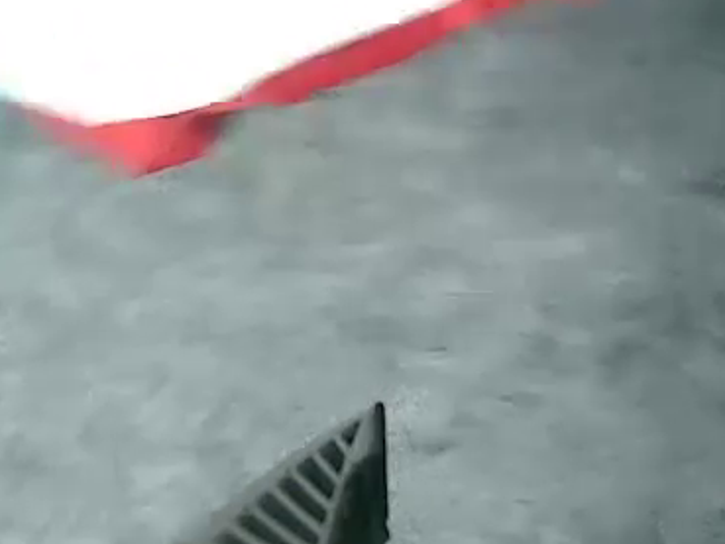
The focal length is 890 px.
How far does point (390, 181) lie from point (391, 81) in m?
0.02

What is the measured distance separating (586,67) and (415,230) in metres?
0.05

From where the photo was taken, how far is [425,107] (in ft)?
0.56

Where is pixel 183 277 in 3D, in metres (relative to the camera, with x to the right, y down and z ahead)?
(-0.035, 0.001, 0.181)

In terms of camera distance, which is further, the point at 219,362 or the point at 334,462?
the point at 219,362

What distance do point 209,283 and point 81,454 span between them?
0.182 ft

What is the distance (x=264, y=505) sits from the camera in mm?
107

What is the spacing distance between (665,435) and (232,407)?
105mm

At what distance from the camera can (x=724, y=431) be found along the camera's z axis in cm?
21.5

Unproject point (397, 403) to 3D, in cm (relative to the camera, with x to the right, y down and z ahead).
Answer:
(0.8, 2.9, 19.9)

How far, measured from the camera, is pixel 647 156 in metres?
0.18

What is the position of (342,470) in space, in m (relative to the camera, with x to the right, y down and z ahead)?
(-0.003, 0.026, 0.116)

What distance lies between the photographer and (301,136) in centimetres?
17.2

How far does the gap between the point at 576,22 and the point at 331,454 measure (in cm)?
9.7

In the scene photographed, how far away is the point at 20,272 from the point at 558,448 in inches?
4.95

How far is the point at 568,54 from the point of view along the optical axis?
169 millimetres

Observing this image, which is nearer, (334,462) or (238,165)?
(334,462)

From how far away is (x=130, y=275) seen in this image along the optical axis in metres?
0.18

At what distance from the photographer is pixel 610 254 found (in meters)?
0.19

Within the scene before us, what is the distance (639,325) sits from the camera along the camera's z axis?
19.8 cm
